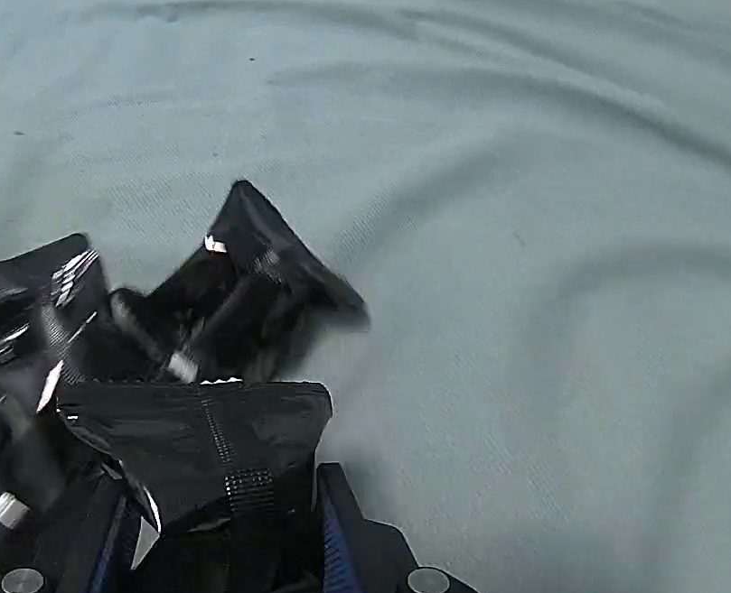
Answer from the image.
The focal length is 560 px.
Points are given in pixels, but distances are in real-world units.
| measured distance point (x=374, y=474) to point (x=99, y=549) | 8.4cm |
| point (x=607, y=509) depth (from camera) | 14.0cm |
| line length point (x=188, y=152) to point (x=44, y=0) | 21.3cm |
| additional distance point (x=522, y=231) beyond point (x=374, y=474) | 4.6cm |
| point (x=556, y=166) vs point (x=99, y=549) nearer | Point (x=99, y=549) |
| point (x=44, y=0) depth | 28.6cm |
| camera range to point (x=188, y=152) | 20.2cm |
